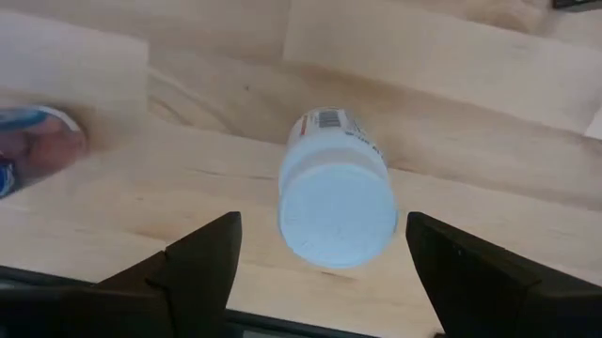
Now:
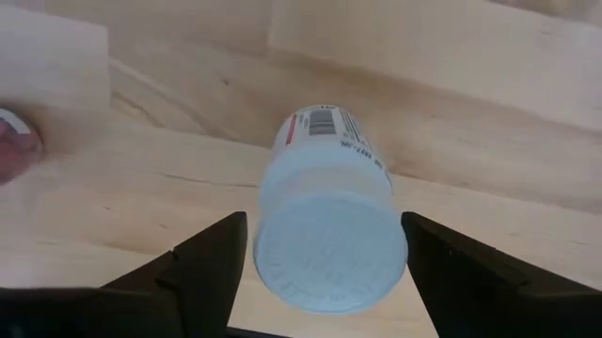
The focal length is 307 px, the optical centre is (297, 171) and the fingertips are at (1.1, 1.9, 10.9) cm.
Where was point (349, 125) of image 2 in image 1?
[352, 121]
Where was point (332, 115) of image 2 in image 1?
[337, 114]
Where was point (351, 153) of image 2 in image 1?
[353, 141]
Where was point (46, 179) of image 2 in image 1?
[88, 171]
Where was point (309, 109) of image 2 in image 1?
[318, 110]
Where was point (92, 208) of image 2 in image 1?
[125, 199]
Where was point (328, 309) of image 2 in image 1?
[333, 262]
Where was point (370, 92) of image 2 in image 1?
[370, 97]
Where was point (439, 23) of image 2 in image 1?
[429, 38]
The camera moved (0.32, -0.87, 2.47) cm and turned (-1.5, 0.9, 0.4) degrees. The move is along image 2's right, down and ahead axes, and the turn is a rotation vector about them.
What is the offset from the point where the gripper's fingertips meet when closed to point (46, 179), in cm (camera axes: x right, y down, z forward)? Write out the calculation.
Match in image 1: (88, 171)
Lens distortion: small
With the camera's turn undone = (88, 171) rotated by (1.5, -0.9, -0.4) degrees = (81, 164)
Parallax in x = 81 − 46 = 35 px
Pixels from centre = 81 − 297 = -216 px
Depth = (focal length × move right − pixels from centre × move ahead) / parallax = (307 × 0.32 − (-216) × 2.47) / 35 = (98.24 − (-533.52)) / 35 = 631.76 / 35 = 18.1 cm
Right of the camera ≈ -15.0 cm
Down from the camera ≈ 0.5 cm
From the fingertips = (right, down, depth) − fingertips = (-15.0, 0.5, 18.1) − (1.1, 1.9, 10.9) = (-16.1, -1.4, 7.2) cm
Would closing now pinch that exact spot? no
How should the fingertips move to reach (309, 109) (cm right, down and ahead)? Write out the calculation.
Match in image 1: (318, 110)
Lens distortion: small
With the camera's turn undone = (318, 110) rotated by (1.5, -0.9, -0.4) degrees = (313, 102)
Parallax in y = 102 − 109 = -7 px, too small to triangulate
Depth ≈ 15.2 cm
Right of the camera = (x − centre x) × depth / focal length = (309 − 297) × 15.2 / 307 = 0.6 cm
Down from the camera = (y − centre y) × depth / focal length = (109 − 171) × 15.2 / 307 = -3.1 cm
From the fingertips = (right, down, depth) − fingertips = (0.6, -3.1, 15.2) − (1.1, 1.9, 10.9) = (-0.5, -5.0, 4.3) cm
Would closing now pinch that exact spot? no
